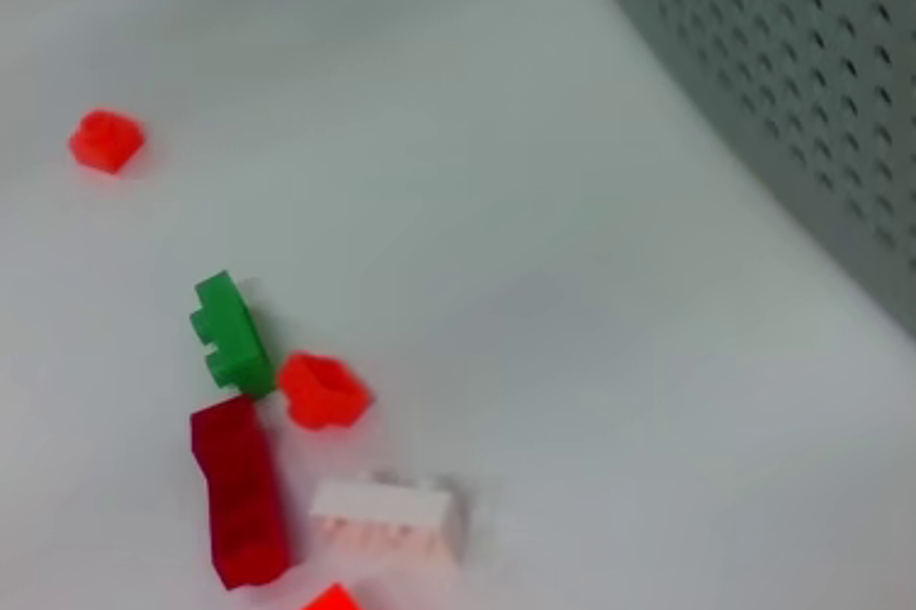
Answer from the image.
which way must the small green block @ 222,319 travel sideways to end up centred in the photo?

Right

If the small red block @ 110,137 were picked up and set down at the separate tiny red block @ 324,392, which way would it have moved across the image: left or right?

Right

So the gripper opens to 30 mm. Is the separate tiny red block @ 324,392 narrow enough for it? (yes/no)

Yes

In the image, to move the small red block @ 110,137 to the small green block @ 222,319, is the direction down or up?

Down

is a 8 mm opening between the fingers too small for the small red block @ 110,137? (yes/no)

Yes

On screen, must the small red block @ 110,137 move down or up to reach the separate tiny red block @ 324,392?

Down

